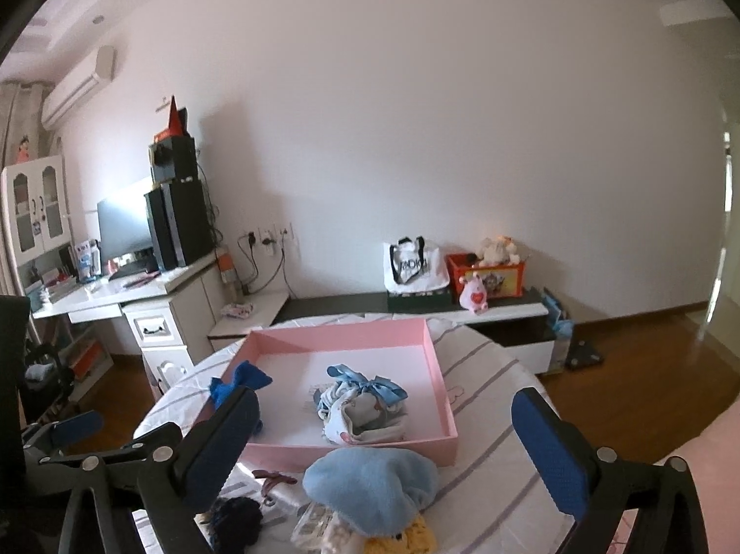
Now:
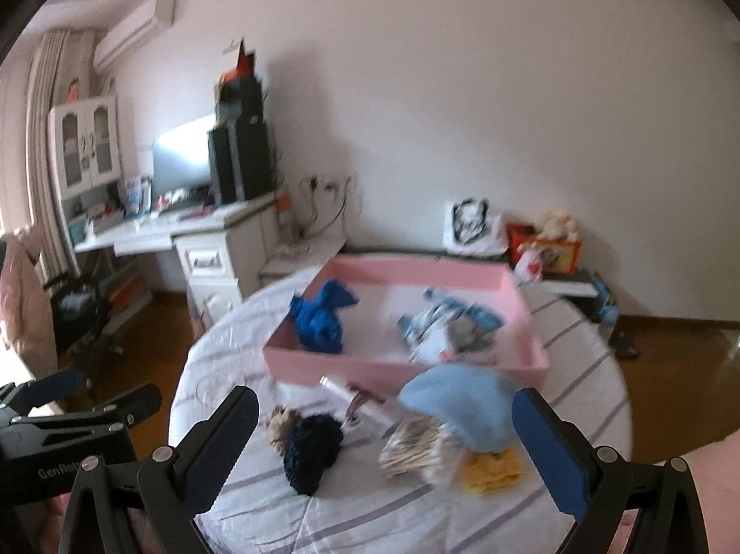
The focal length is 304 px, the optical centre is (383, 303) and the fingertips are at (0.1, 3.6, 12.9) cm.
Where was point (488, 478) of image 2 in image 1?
out of view
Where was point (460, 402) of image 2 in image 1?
[349, 491]
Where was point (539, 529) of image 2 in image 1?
out of view
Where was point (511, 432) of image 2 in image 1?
[407, 515]
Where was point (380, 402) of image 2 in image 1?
[291, 483]
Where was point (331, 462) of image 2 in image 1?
[253, 540]
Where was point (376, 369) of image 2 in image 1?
[284, 451]
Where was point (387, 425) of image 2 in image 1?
[297, 506]
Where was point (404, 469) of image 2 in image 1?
[312, 548]
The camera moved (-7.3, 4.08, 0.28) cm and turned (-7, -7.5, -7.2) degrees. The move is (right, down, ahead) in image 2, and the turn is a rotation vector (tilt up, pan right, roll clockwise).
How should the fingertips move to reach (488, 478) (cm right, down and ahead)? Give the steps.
Same point in image 1: out of view, so can't triangulate
Estimated depth ≈ 19.4 cm
Right of the camera ≈ 8.0 cm
Down from the camera ≈ 13.5 cm
Offset = (right, down, depth) − fingertips = (8.0, 13.5, 19.4) − (0.1, 3.6, 12.9) = (7.9, 9.9, 6.5) cm
Between the fingers? no
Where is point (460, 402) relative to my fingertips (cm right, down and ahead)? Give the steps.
Same point in image 1: (349, 491)
Lens distortion: too large to triangulate
Estimated depth ≈ 20.8 cm
Right of the camera ≈ 5.6 cm
Down from the camera ≈ 7.3 cm
Offset = (right, down, depth) − fingertips = (5.6, 7.3, 20.8) − (0.1, 3.6, 12.9) = (5.5, 3.7, 7.9) cm
Between the fingers? no
